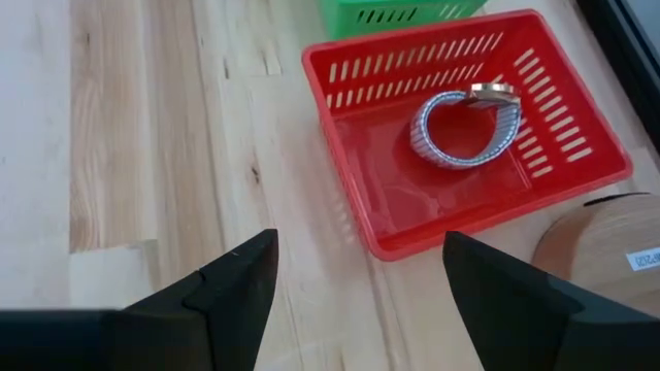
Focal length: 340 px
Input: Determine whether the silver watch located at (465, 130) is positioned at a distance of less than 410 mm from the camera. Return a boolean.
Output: true
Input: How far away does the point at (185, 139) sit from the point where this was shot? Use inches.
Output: approx. 8.1 in
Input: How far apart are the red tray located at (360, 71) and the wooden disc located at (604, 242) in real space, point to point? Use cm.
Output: approx. 16.9 cm
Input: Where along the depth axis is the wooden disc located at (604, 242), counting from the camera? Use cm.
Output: approx. 18.8 cm
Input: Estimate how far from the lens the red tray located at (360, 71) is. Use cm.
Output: approx. 19.4 cm
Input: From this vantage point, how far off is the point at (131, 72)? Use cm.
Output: approx. 21.4 cm
